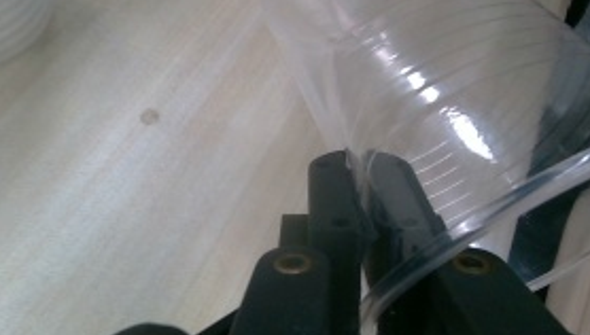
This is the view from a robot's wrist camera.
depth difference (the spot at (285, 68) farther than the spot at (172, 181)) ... 1.2 inches
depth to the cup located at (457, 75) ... 3.5 inches
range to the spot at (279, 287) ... 2.6 inches
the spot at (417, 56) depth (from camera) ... 3.7 inches
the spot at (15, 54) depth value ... 6.4 inches
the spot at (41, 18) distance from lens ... 6.4 inches
